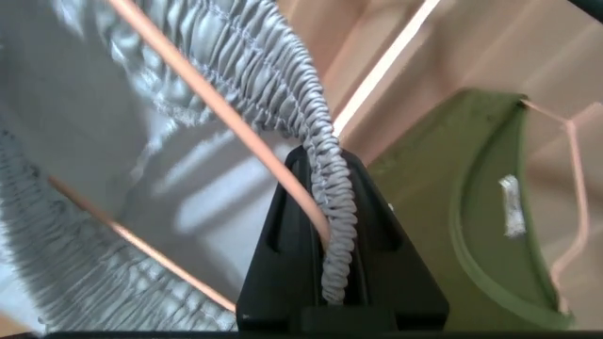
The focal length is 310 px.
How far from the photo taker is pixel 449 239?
31.8cm

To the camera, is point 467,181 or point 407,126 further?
point 407,126

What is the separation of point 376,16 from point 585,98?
302 millimetres

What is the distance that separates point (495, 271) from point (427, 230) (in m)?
0.10

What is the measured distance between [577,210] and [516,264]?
30.7 cm

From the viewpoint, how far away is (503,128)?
335mm

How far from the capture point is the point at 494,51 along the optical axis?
16.43 inches

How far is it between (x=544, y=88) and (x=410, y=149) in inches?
7.41

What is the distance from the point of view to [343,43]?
54.3 cm

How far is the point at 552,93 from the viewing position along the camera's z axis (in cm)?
39.8

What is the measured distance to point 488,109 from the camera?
364 millimetres

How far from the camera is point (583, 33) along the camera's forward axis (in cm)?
35.6

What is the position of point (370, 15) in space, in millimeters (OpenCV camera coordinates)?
(115, -250, 497)

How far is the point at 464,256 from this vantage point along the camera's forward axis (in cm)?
29.0

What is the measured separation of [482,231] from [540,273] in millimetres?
64

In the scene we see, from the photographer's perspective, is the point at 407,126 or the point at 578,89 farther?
the point at 407,126

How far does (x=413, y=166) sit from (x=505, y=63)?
18.3 cm

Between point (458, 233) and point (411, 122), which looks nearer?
point (458, 233)

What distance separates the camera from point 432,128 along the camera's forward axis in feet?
1.55

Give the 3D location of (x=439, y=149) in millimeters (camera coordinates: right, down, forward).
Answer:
(192, -28, 423)

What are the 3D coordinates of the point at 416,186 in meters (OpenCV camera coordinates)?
(0.162, 0.023, 0.427)
